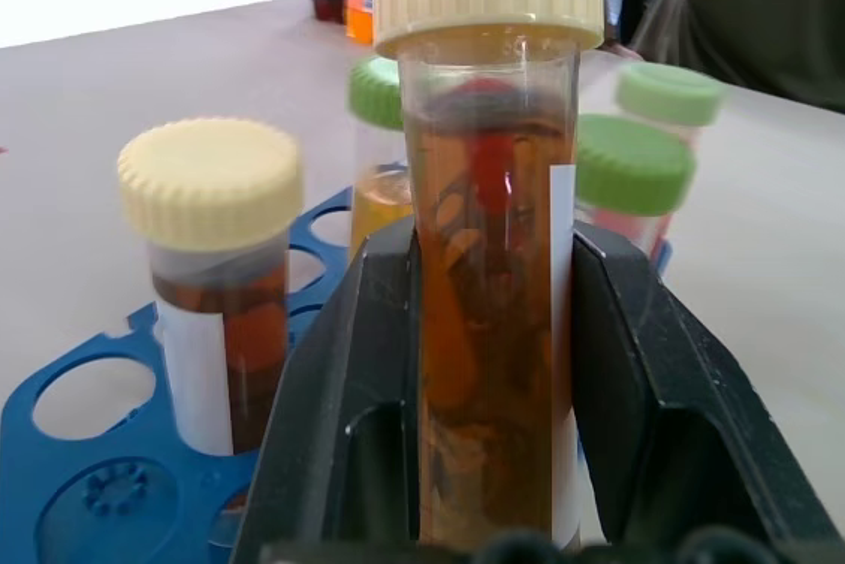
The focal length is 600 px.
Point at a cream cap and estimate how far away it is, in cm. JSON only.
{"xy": [208, 186], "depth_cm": 11.4}
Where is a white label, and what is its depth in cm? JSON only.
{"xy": [195, 355], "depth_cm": 13.2}
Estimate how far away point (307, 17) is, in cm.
70.7
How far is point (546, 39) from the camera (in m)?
0.08
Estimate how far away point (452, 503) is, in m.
0.09
